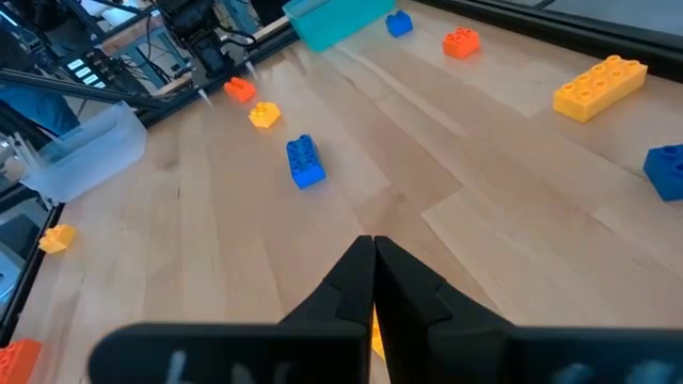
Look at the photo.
If a flashlight at the blue brick at (399, 25) were aimed straight at the blue block at (663, 166), which way across the photo would its beam point, left or right?

right

Sweeping your eyes left to right across the picture, which one do you see second, the yellow block at (615, 78) or the orange-red block at (461, 42)?

the yellow block

If y increases upward from the bottom of the image, is the y of the blue block at (663, 166) minus the y of the yellow block at (615, 78) positive or negative?

negative

A list sorted from nearest to farthest from the camera puts the orange-red block at (461, 42) before the blue block at (663, 166). Is that order correct or wrong?

wrong

If a radar at the camera scanned the scene, which of the orange-red block at (461, 42) or the blue block at (663, 166) would give the longer echo delay?

the orange-red block

When a scanner sweeps this picture from top to bottom, does it reach the yellow block at (615, 78) earlier than the blue block at (663, 166)?

yes

